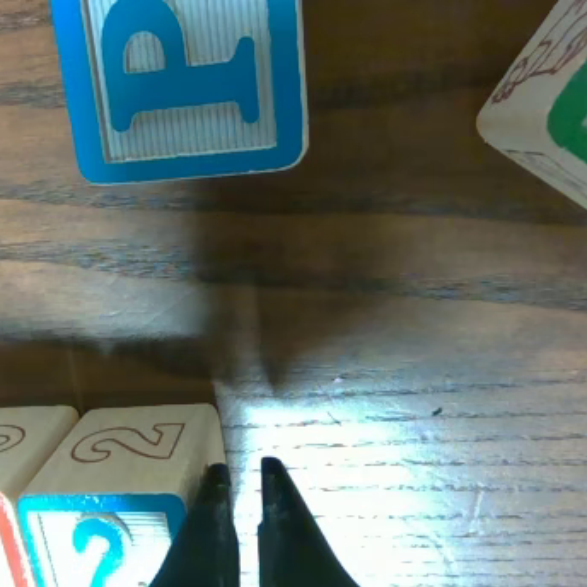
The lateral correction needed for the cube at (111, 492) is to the left.
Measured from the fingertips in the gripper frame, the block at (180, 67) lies 6 mm left, 69 mm up and 1 mm forward.
